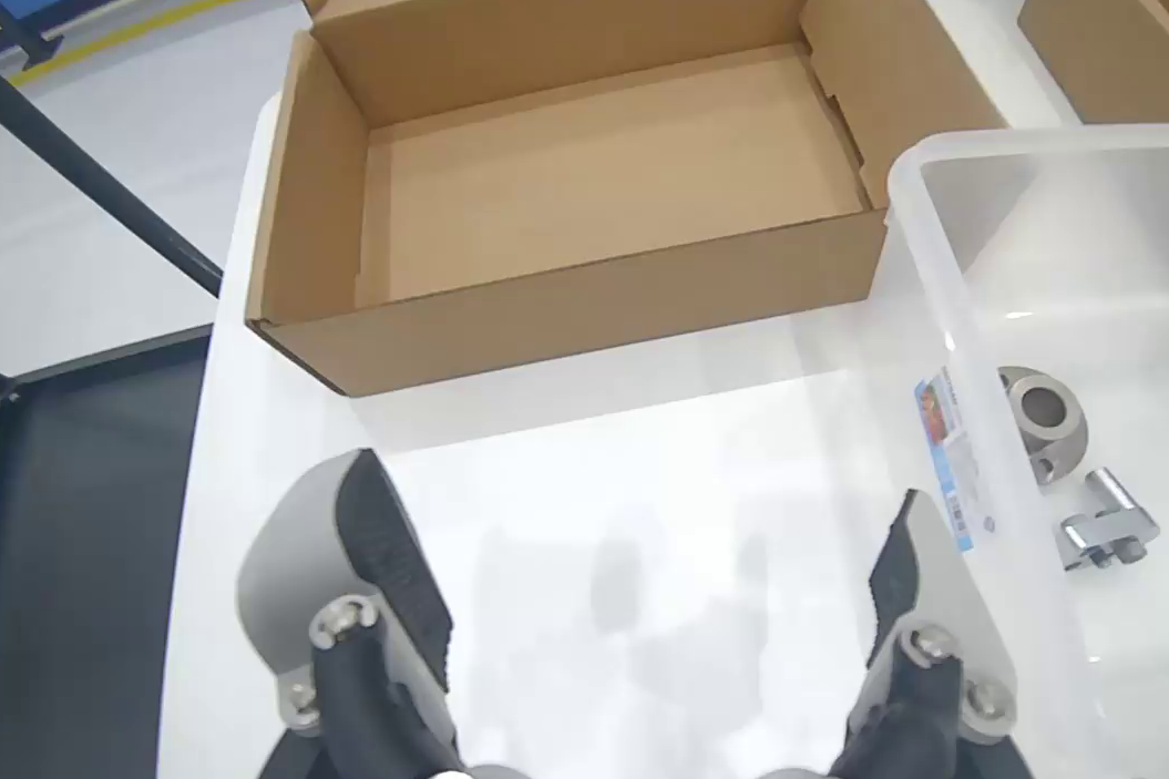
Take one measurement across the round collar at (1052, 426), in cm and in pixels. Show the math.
Physical span ≈ 4.7 cm
Opposite edges: (1032, 369), (1069, 474)
Span in the image = sqrt((1069 - 1032)^2 + (474 - 369)^2) = 111 px
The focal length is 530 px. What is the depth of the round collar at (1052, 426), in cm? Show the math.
Depth = focal length * physical span / span in the image = 530 * 4.7 / 111 = 22.4 cm
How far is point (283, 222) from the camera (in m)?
0.23
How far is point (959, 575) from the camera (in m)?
0.10
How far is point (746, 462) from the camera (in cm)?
23.7
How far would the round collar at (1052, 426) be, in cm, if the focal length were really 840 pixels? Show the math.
Depth = focal length * physical span / span in the image = 840 * 4.7 / 111 = 35.6 cm
